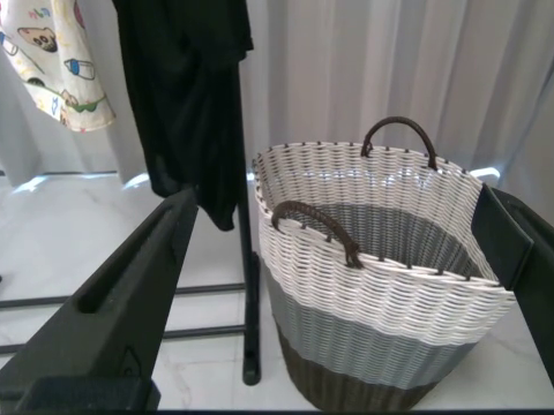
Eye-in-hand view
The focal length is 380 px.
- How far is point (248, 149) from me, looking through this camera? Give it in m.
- 1.454 meters
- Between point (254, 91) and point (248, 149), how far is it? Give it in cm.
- 22.6 centimeters
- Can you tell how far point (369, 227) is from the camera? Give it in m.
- 0.816 meters
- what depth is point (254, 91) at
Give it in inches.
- 52.3 inches
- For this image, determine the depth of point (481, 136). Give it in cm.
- 148.7 centimeters
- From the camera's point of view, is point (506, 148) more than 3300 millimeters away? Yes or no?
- no
